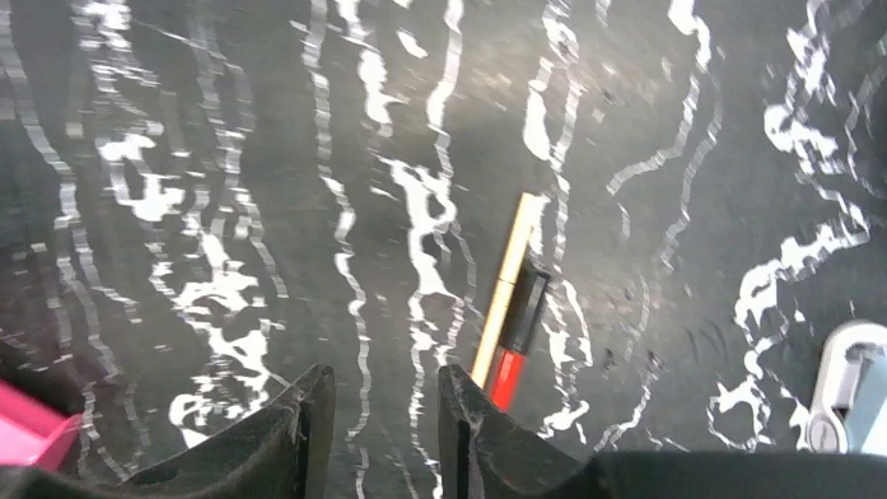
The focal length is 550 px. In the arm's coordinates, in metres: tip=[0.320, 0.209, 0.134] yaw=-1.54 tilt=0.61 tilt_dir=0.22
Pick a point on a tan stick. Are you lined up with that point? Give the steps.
Tan stick: pixel (528, 210)
Spot straight below the gripper: (425, 280)
Gap right in the picture ≈ 0.046 m
Gap up in the picture ≈ 0.034 m
Picture right, in the arm's axes = (cos(yaw), sin(yaw)) = (cos(-1.54), sin(-1.54)) = (0.031, -1.000)
Picture up, in the arm's axes = (-sin(yaw), cos(yaw)) = (1.000, 0.031)
Move = gap right × picture right + gap up × picture up = 0.046 × (0.031, -1.000) + 0.034 × (1.000, 0.031) = (0.035, -0.045) m
Goal = tip + move = (0.320, 0.209) + (0.035, -0.045) = (0.355, 0.164) m
Length of the move = √(0.035² + (-0.045)²) = 0.057 m
Lined up (within 0.02 m)? 0.057 ≥ 0.02, so no
